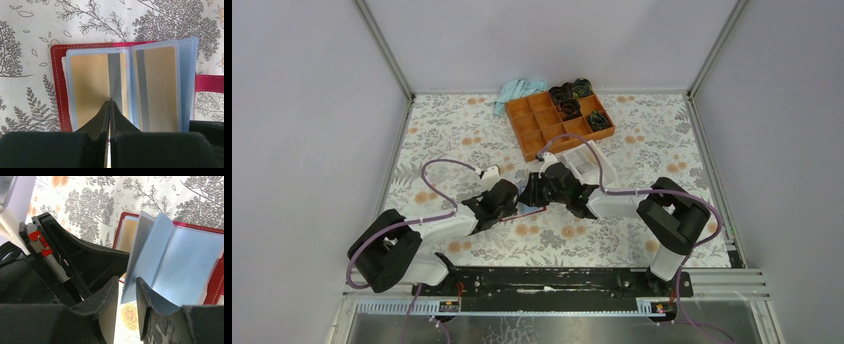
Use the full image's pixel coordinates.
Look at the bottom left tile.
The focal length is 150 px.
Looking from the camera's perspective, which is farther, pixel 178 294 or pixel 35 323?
pixel 178 294

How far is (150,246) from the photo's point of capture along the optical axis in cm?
14.9

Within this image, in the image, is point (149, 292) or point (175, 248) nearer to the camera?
point (149, 292)

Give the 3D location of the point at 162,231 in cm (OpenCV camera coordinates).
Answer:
(5.2, -3.0, 15.4)

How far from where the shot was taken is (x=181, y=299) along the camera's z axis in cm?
17.1

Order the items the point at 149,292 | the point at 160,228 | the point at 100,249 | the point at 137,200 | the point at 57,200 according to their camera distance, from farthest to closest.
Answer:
the point at 57,200
the point at 137,200
the point at 100,249
the point at 160,228
the point at 149,292

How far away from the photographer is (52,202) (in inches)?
15.45

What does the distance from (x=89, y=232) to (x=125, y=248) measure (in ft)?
0.316

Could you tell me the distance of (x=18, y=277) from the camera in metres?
0.134

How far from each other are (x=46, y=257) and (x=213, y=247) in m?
0.161

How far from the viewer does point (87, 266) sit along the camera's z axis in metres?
0.166

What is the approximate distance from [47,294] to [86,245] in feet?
0.193

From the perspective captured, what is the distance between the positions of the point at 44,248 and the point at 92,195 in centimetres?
20.2

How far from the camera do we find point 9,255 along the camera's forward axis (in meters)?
0.145

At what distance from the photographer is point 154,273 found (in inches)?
7.34

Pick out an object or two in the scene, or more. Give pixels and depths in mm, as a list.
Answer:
- raised blue sleeve (149,260): 160 mm

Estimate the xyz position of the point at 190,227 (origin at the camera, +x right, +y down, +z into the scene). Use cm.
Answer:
(9.2, -3.8, 16.7)

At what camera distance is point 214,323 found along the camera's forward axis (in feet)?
0.094
